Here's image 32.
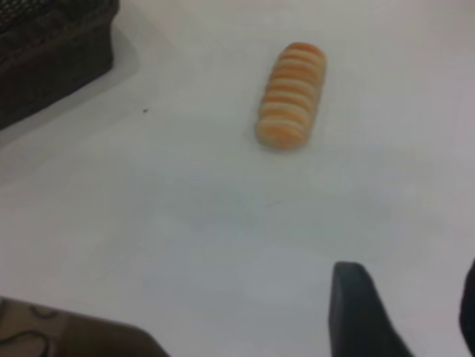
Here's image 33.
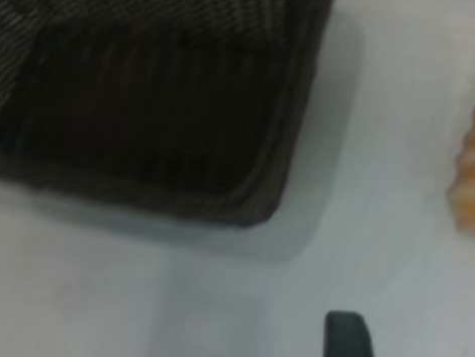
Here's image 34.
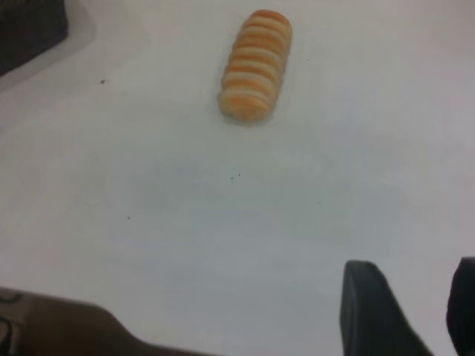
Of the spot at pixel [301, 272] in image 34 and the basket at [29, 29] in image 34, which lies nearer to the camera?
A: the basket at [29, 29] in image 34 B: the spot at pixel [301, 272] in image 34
B

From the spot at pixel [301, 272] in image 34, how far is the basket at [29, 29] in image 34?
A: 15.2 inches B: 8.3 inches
A

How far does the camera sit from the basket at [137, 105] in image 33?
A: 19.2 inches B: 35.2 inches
A

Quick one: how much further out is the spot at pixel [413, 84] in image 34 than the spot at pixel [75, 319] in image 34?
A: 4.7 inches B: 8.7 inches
A

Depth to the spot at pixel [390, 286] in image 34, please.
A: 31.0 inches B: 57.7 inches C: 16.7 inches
C

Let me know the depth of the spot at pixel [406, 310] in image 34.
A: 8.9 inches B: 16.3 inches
B

